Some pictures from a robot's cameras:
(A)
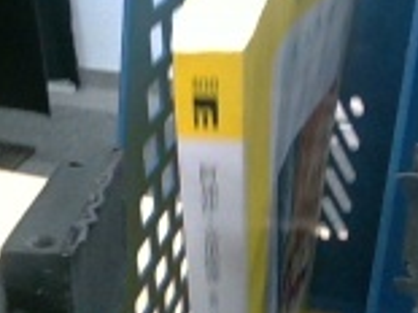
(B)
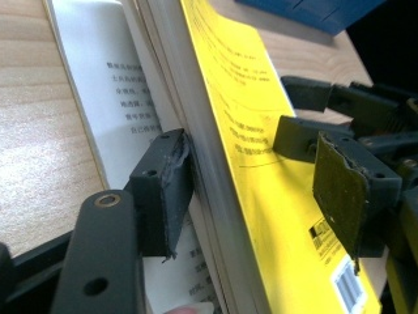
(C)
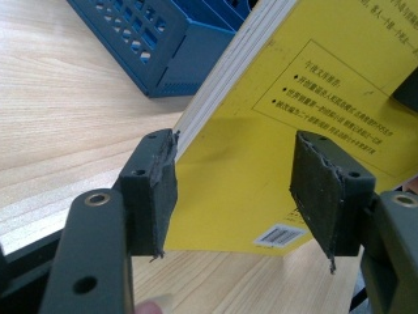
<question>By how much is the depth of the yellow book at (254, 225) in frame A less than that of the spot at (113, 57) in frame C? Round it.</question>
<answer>0.17 metres</answer>
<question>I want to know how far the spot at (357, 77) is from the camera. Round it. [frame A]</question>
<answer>0.27 metres</answer>
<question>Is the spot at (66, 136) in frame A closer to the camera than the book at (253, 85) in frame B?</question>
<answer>nope</answer>
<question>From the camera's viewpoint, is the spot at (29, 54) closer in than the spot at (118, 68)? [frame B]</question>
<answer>yep</answer>
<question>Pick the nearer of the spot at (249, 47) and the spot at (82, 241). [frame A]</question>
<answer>the spot at (82, 241)</answer>
